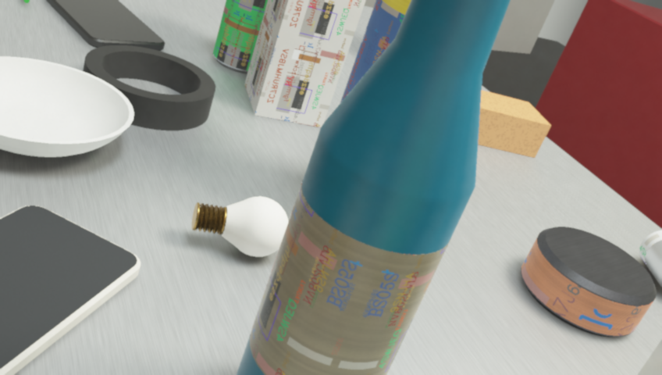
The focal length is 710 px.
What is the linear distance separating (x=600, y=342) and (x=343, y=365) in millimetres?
259

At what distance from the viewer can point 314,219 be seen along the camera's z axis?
0.827ft

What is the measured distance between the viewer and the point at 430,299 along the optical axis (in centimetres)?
44.2

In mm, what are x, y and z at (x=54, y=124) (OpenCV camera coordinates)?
(-184, -42, 474)

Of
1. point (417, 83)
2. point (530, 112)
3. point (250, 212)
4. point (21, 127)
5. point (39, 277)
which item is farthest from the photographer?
point (530, 112)

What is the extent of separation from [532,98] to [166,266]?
427.4 cm

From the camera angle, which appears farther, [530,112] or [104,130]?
[530,112]

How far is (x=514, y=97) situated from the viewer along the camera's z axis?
4300 mm

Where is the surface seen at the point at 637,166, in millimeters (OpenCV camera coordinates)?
(735, -50, 1711)

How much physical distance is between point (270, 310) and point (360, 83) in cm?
9.5

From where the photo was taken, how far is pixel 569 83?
1.913 metres

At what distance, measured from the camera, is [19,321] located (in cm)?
30.9

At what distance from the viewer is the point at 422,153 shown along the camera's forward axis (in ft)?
0.763

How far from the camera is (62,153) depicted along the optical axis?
16.68 inches

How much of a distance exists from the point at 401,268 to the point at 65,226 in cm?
20.8

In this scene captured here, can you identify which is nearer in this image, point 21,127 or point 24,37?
point 21,127

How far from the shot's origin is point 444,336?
0.413m
